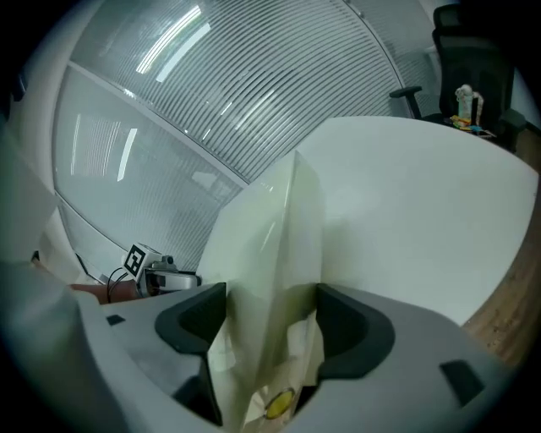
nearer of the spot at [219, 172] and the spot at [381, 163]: The spot at [381, 163].
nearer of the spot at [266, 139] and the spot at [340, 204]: The spot at [340, 204].
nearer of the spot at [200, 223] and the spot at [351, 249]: The spot at [351, 249].
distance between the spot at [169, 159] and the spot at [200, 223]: 14.4 inches.
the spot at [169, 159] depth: 17.5 inches.
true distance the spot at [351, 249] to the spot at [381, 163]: 5.8 inches.
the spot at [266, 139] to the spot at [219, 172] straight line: 9.9 inches.
